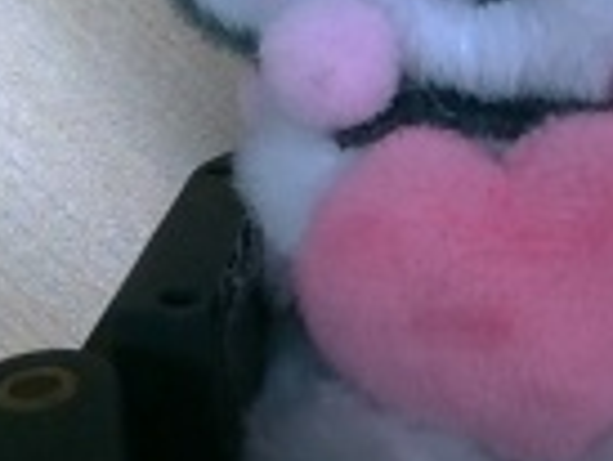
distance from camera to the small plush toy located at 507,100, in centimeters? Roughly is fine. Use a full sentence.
The camera is separated from the small plush toy located at 507,100 by 7 centimetres.
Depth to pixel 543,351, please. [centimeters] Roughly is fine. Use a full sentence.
The z-distance from the camera to pixel 543,351 is 7 centimetres.
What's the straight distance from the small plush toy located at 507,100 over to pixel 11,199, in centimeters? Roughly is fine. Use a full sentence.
From the small plush toy located at 507,100 to pixel 11,199 it is 8 centimetres.
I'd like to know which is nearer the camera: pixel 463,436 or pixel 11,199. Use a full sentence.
Out of pixel 463,436 and pixel 11,199, closest to the camera is pixel 463,436.
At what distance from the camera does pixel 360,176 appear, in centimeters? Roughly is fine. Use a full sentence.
Pixel 360,176 is at a depth of 7 centimetres.
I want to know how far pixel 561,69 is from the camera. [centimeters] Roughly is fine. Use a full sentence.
Relative to the camera, pixel 561,69 sits at a depth of 7 centimetres.
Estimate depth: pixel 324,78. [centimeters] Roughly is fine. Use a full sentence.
Pixel 324,78 has a depth from the camera of 7 centimetres.
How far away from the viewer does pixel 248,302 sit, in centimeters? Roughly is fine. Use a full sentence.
In camera coordinates, pixel 248,302 has a depth of 8 centimetres.
